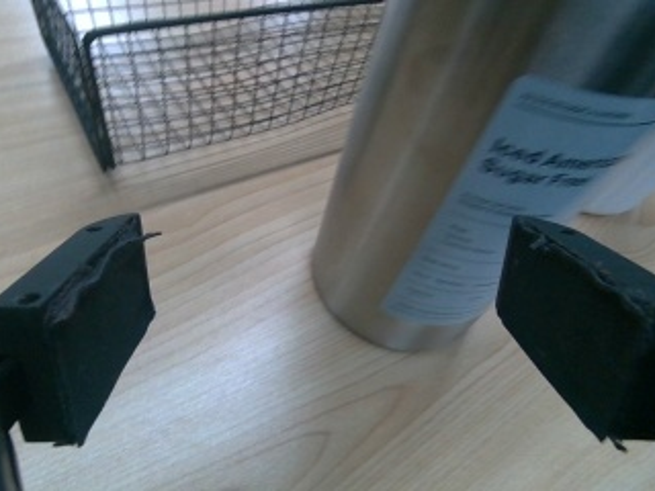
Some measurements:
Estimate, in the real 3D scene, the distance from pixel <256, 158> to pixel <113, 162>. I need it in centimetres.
8.2 cm.
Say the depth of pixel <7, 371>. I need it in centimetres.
6.2 cm.
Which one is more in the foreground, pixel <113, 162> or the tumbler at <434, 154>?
The tumbler at <434, 154>.
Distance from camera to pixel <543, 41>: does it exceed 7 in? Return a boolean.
False
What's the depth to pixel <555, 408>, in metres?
0.204 m.
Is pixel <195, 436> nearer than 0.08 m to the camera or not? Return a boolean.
False
